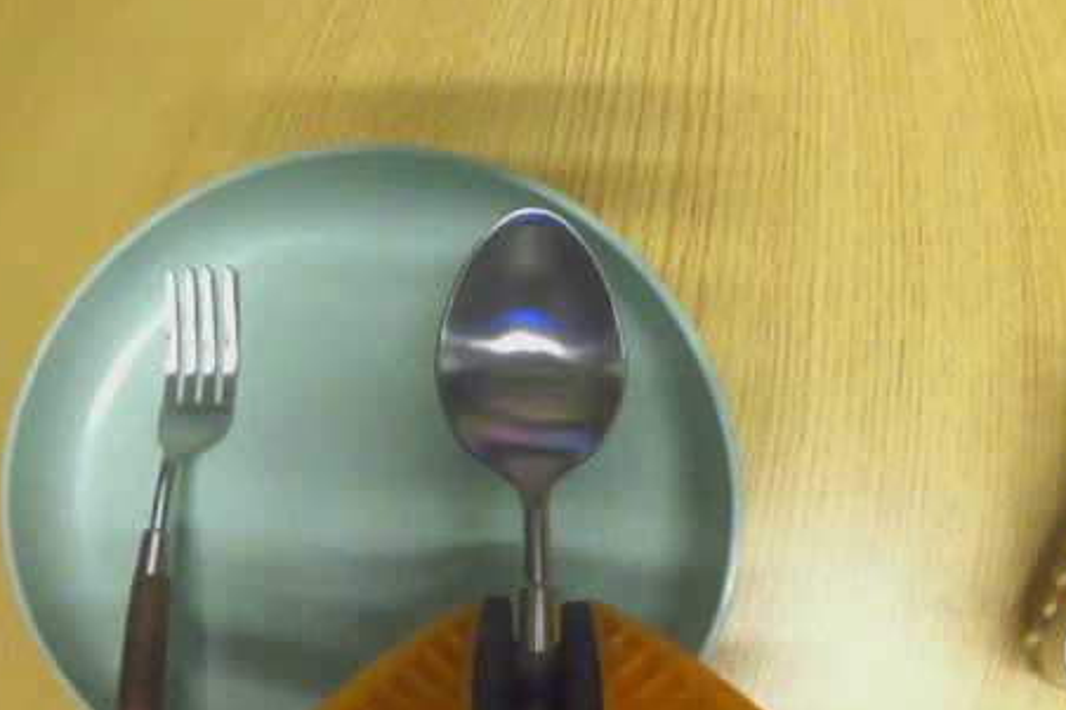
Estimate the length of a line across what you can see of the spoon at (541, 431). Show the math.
Actual size ≈ 3.3 cm
Edge pixels: (453, 431), (607, 431)
Size in the image = 607 - 453 = 154 px
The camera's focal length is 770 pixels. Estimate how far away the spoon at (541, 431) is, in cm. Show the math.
Depth = focal length × actual size / size in the image = 770 × 3.3 / 154 = 16.5 cm
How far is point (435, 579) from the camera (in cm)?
19.3
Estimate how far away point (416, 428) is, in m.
0.209
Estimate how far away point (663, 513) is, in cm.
18.8
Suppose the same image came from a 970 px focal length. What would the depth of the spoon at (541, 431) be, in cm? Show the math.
Depth = focal length × actual size / size in the image = 970 × 3.3 / 154 = 20.8 cm
